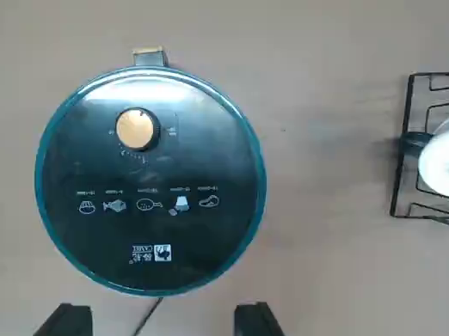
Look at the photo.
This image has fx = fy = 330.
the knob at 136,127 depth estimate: 27 centimeters
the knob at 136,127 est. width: 4 centimeters
